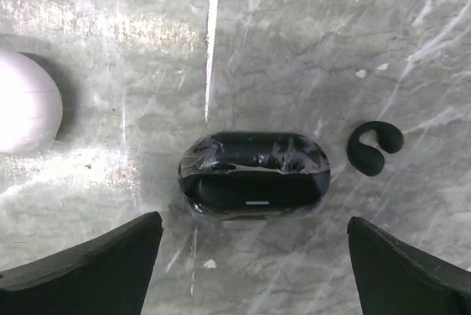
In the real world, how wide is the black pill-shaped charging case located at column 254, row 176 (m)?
0.036

